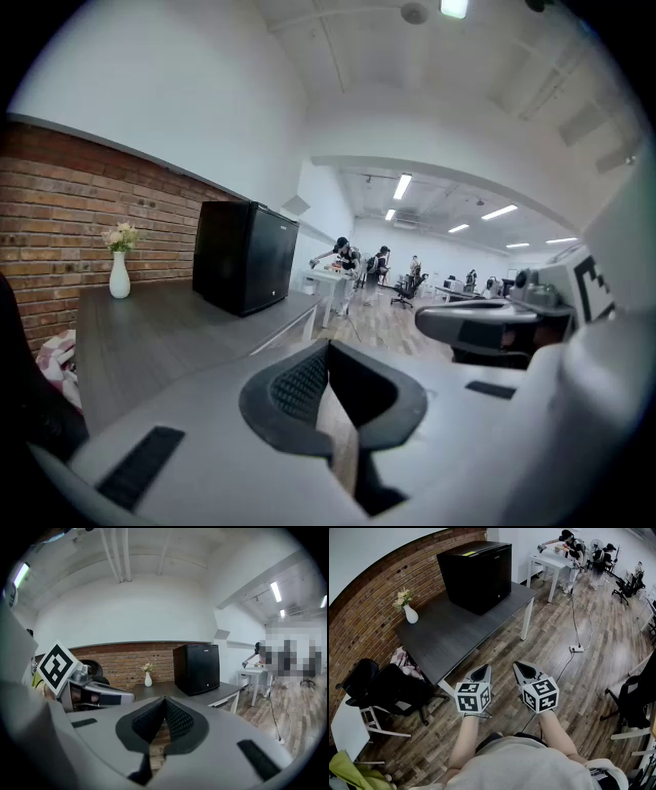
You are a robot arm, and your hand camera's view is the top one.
The camera sees the fridge seen at (244,270) at a depth of 1.9 feet.
Measured from the camera, pixel (394,226) is 17.0 feet away.
From the look of it, pixel (321,129) is 5.1 feet from the camera.
The distance from the fridge seen at (244,270) to pixel (321,129) is 6.4 feet.
The front-to-back separation from pixel (280,141) back to pixel (459,291) is 5.4 feet.
